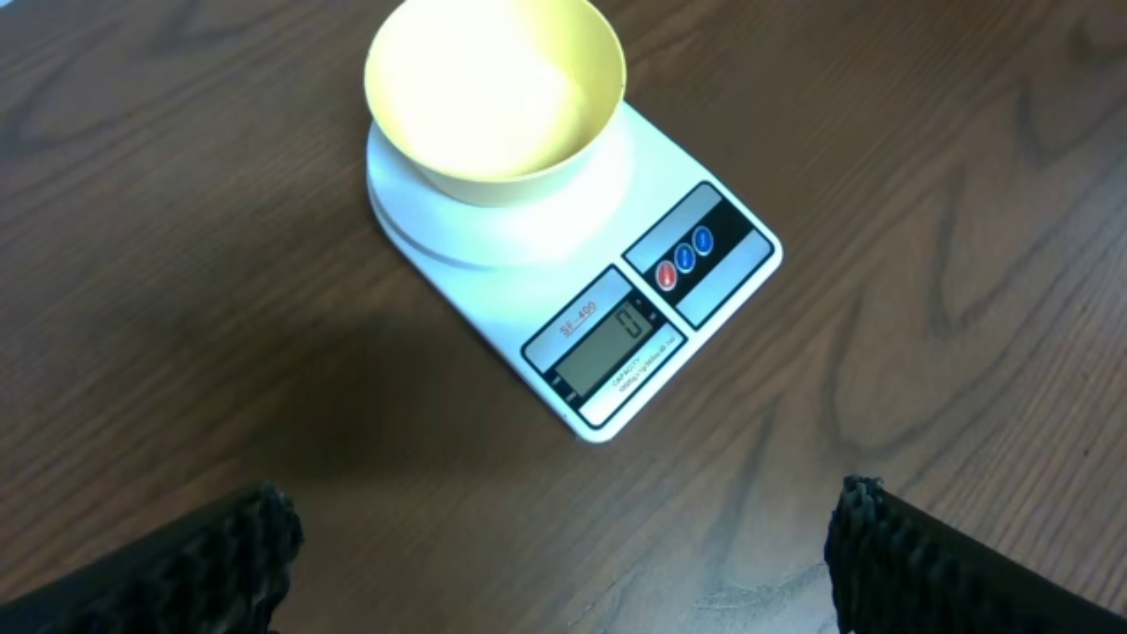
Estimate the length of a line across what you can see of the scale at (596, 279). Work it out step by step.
Real size: about 15.2 cm
Edge pixels: (460, 313), (650, 123)
Size in the image = sqrt((650 - 460)^2 + (313 - 123)^2) = 269 px
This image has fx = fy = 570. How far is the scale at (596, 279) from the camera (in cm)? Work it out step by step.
Depth = focal length * real size / size in the image = 570 * 15.2 / 269 = 32.2 cm
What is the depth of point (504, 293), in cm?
29.0
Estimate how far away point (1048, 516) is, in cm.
28.1
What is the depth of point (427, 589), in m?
0.265
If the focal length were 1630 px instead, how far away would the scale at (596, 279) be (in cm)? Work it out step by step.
Depth = focal length * real size / size in the image = 1630 * 15.2 / 269 = 92.1 cm
